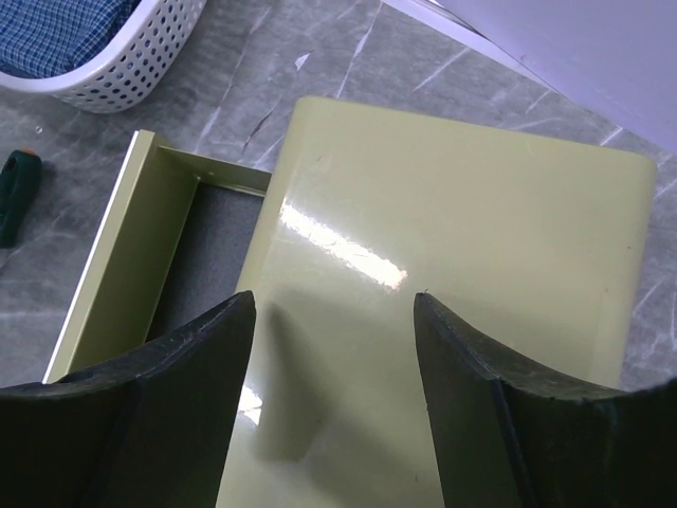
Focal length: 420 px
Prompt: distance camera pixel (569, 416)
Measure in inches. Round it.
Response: 2 in

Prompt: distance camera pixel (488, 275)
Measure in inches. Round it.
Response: 6 in

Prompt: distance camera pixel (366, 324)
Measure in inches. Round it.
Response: 6 in

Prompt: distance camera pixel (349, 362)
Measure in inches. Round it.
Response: 6 in

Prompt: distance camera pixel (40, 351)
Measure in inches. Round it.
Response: 14 in

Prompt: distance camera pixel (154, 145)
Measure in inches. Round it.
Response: 9 in

